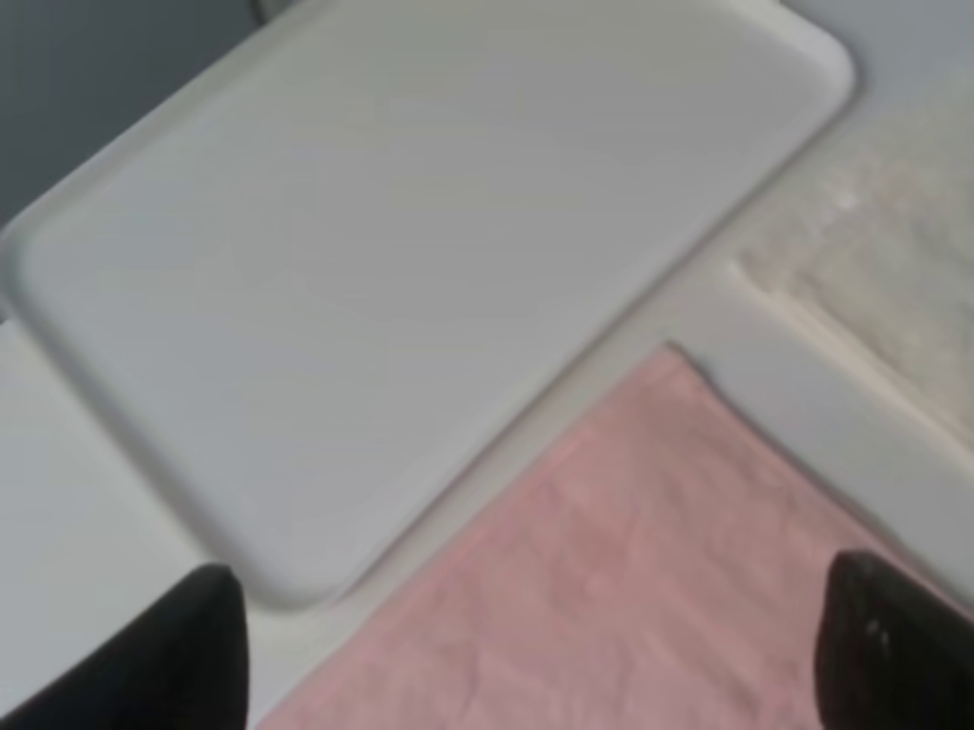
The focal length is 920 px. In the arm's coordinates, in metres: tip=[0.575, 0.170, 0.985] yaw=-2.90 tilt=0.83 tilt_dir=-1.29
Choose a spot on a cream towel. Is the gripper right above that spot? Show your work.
Cream towel: pixel (883, 291)
Going straight down, the gripper lands at: (535, 720)
Error right in the image ≈ 0.153 m
Error up in the image ≈ 0.170 m
Image right, in the arm's axes = (cos(yaw), sin(yaw)) = (cos(-2.90), sin(-2.90)) = (-0.971, -0.239)
Image up, in the arm's axes = (-sin(yaw), cos(yaw)) = (0.239, -0.971)
Move = error right × image right + error up × image up = 0.153 × (-0.971, -0.239) + 0.170 × (0.239, -0.971) = (-0.108, -0.202) m
Goal = tip + move = (0.575, 0.170) + (-0.108, -0.202) = (0.467, -0.032) m
Length of the move = √((-0.108)² + (-0.202)²) = 0.229 m
Lined up (within 0.02 m)? 0.229 ≥ 0.02, so no
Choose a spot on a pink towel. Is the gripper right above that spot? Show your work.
Pink towel: pixel (639, 564)
Going straight down, the gripper lands at: (535, 720)
Error right in the image ≈ 0.042 m
Error up in the image ≈ 0.054 m
Image right, in the arm's axes = (cos(yaw), sin(yaw)) = (cos(-2.90), sin(-2.90)) = (-0.971, -0.239)
Image up, in the arm's axes = (-sin(yaw), cos(yaw)) = (0.239, -0.971)
Move = error right × image right + error up × image up = 0.042 × (-0.971, -0.239) + 0.054 × (0.239, -0.971) = (-0.028, -0.062) m
Goal = tip + move = (0.575, 0.170) + (-0.028, -0.062) = (0.547, 0.108) m
Length of the move = √((-0.028)² + (-0.062)²) = 0.068 m
Lined up (within 0.02 m)? 0.068 ≥ 0.02, so no
